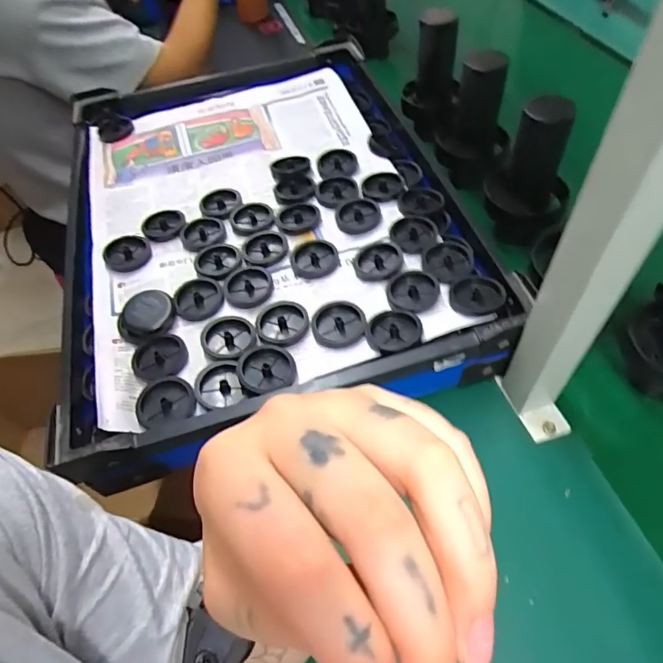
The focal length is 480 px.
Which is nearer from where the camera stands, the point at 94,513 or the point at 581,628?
the point at 94,513

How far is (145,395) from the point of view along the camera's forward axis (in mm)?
453

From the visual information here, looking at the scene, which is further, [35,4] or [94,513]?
[35,4]

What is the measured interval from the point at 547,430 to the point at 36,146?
2.804 ft

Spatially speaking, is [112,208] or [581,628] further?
[112,208]

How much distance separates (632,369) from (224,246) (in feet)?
1.486

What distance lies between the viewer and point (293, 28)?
3.354 ft

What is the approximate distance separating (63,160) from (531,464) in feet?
2.716

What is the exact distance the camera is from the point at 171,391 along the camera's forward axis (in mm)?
454

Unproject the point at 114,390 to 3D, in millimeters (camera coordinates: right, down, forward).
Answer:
(-200, 54, 448)

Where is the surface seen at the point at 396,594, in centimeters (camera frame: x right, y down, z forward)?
(1.5, 5.9, 10.9)

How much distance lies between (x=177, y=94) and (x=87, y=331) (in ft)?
1.403

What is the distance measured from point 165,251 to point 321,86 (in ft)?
1.226

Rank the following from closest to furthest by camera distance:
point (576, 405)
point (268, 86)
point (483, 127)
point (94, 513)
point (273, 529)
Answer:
1. point (273, 529)
2. point (94, 513)
3. point (576, 405)
4. point (483, 127)
5. point (268, 86)

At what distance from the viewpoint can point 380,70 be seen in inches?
37.24

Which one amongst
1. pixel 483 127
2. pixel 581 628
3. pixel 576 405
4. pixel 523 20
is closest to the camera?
pixel 581 628

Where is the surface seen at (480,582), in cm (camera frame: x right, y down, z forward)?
(3.6, 6.0, 11.6)

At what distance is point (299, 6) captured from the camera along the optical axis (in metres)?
1.036

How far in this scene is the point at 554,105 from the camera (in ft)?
1.637

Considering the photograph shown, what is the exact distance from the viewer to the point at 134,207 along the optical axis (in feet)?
1.976

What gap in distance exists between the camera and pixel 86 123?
27.58 inches

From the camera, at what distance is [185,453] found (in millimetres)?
435

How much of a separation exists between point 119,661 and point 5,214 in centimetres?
173.1
